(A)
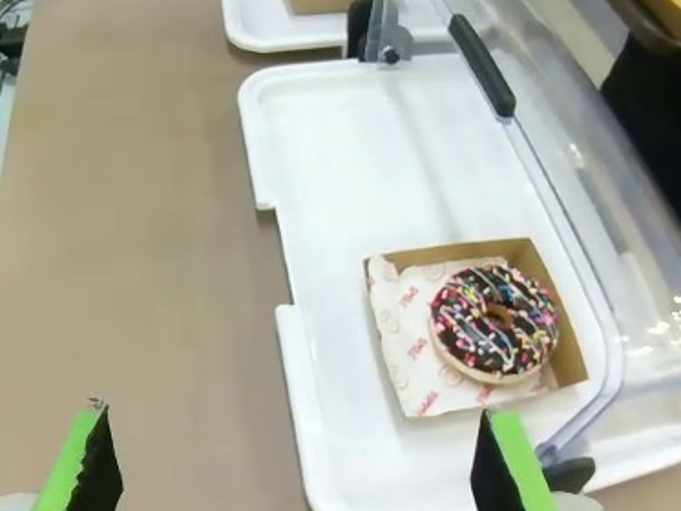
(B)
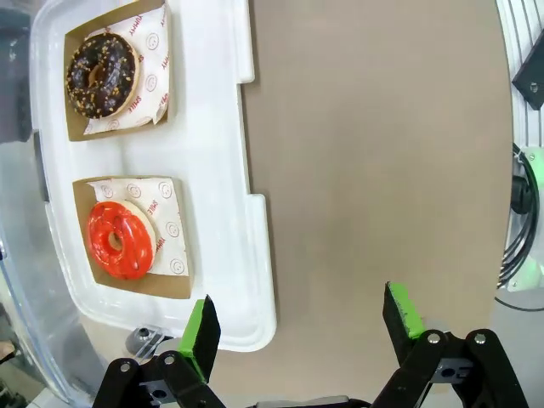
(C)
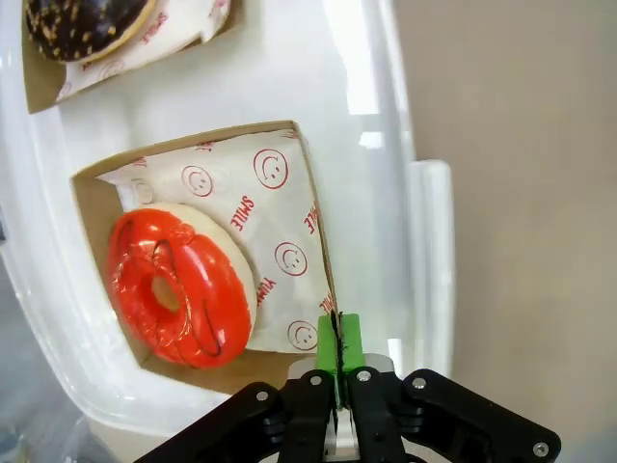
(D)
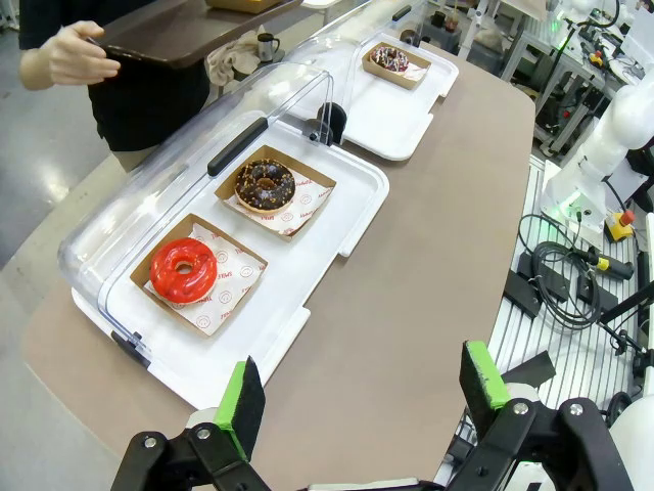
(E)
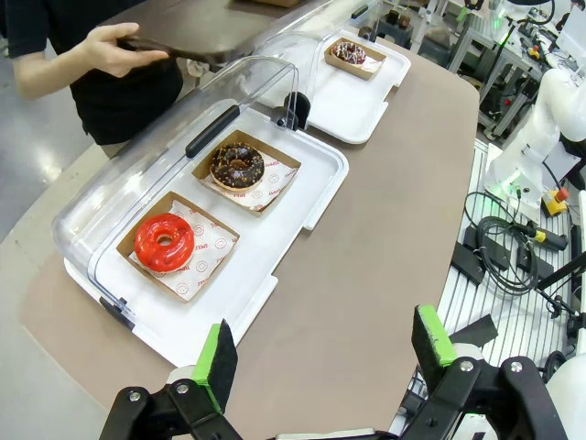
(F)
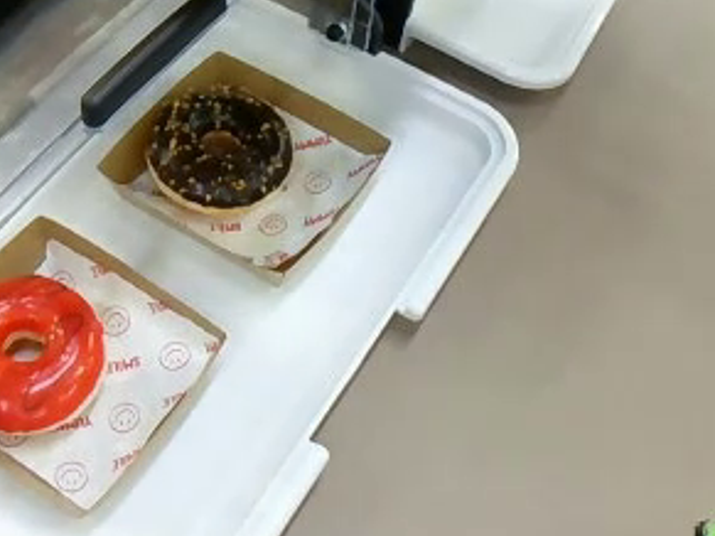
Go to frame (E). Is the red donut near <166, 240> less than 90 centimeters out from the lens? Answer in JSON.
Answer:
{"result": true}
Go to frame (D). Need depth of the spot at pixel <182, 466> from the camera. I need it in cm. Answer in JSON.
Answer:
{"result_cm": 8.8}
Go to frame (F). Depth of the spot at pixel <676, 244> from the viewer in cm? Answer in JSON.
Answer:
{"result_cm": 60.5}
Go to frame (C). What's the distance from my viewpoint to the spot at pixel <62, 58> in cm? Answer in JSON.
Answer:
{"result_cm": 13.7}
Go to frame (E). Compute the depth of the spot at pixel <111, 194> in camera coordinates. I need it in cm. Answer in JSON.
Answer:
{"result_cm": 32.6}
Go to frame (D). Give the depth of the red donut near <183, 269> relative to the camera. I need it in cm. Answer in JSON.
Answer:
{"result_cm": 47.3}
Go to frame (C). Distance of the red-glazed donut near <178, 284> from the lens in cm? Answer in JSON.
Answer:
{"result_cm": 16.5}
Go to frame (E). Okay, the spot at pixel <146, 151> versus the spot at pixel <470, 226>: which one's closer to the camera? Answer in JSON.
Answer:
{"result": "spot at pixel <146, 151>"}
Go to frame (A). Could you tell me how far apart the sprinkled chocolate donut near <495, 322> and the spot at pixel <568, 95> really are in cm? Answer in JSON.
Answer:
{"result_cm": 16.5}
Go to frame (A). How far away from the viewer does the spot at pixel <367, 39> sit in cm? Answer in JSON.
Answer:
{"result_cm": 62.8}
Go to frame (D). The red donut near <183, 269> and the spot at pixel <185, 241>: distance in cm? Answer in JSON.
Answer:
{"result_cm": 3.7}
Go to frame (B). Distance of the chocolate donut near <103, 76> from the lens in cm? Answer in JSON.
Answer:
{"result_cm": 26.2}
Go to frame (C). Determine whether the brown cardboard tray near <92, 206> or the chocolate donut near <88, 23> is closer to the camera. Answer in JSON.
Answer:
{"result": "chocolate donut"}
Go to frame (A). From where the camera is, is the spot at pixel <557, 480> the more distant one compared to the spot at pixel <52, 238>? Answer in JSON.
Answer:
{"result": false}
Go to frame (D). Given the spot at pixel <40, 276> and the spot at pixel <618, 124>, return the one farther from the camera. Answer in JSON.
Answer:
{"result": "spot at pixel <40, 276>"}
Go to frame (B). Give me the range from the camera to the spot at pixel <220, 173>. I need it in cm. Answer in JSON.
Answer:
{"result_cm": 29.0}
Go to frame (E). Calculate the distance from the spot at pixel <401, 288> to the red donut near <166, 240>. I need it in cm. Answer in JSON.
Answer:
{"result_cm": 37.7}
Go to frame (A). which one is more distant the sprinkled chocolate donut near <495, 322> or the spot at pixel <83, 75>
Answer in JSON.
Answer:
{"result": "spot at pixel <83, 75>"}
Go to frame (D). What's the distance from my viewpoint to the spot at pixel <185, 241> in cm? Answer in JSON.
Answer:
{"result_cm": 47.4}
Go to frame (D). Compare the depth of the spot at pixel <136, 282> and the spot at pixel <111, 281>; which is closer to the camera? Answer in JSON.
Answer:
{"result": "spot at pixel <111, 281>"}
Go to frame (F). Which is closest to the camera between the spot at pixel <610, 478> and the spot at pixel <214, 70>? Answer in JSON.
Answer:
{"result": "spot at pixel <610, 478>"}
